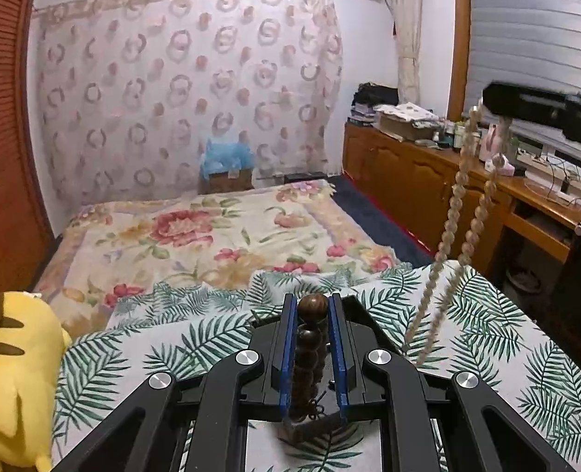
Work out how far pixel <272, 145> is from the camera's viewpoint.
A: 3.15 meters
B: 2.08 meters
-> B: 2.08 meters
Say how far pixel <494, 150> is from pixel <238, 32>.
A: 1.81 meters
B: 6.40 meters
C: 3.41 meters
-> A: 1.81 meters
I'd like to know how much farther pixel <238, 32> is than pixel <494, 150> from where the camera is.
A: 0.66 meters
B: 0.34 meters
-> B: 0.34 meters
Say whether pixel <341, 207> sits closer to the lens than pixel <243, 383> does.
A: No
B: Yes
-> A: No
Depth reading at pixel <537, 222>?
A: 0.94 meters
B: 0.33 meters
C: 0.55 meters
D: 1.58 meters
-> A: 0.94 meters
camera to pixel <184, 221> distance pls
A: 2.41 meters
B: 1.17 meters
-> B: 1.17 meters
